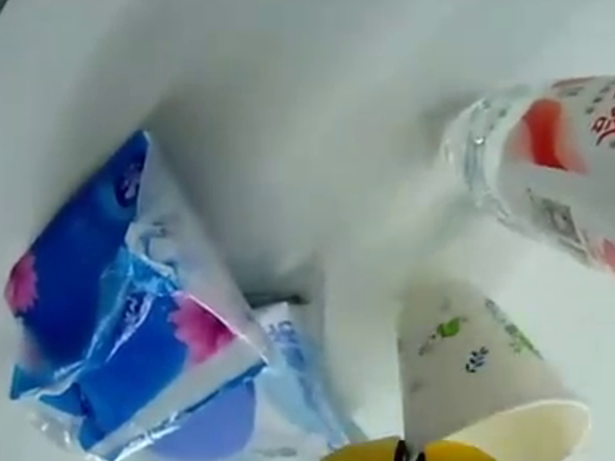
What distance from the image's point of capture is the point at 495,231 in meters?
0.154

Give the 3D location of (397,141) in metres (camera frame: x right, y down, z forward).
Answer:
(0.038, -0.040, 0.144)

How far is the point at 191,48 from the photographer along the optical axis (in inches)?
5.25

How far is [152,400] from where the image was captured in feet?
0.411

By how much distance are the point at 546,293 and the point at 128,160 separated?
0.230 metres

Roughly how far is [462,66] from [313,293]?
5.13 inches

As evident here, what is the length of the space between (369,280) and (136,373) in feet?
0.384

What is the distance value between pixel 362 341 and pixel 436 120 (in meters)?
0.117

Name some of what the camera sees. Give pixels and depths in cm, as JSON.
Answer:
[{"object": "paper cup", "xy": [490, 381], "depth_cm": 8.0}]

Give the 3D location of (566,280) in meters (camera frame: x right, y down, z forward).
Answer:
(0.156, 0.028, 0.162)

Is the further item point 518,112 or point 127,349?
point 127,349

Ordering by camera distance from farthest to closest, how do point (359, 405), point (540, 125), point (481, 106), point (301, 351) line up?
point (359, 405) → point (301, 351) → point (481, 106) → point (540, 125)

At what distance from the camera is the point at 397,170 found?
0.483 feet

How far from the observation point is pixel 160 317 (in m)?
0.123

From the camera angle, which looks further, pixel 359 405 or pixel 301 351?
pixel 359 405

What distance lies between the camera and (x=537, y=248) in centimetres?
15.6

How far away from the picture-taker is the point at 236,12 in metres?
0.129

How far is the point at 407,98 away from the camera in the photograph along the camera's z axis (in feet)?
0.456
